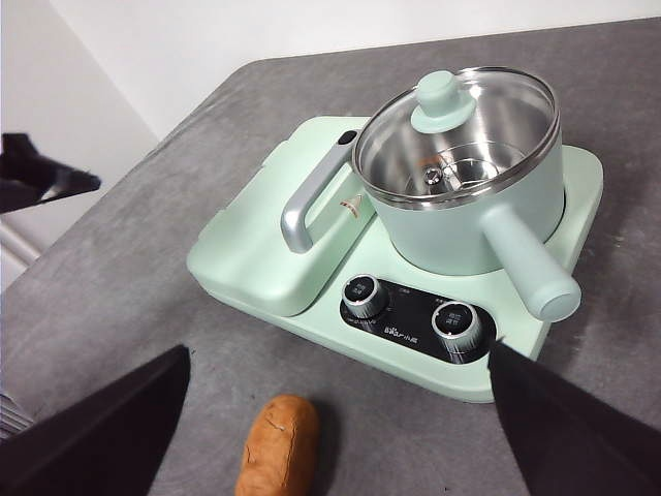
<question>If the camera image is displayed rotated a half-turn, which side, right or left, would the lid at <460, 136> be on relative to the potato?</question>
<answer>left</answer>
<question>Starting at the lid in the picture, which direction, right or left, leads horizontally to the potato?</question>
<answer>left</answer>
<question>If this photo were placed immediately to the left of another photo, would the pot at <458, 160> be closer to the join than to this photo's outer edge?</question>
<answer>yes</answer>
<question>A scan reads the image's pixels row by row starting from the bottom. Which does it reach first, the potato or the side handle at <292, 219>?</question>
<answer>the potato</answer>
